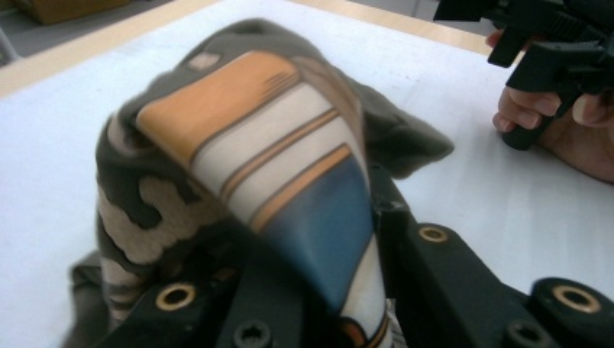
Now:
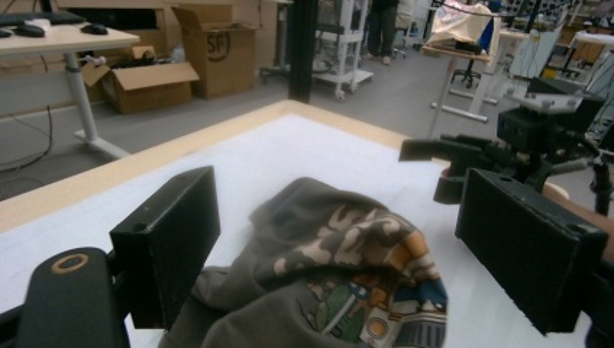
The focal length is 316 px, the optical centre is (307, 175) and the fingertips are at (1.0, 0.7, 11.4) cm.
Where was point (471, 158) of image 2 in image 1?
[543, 18]
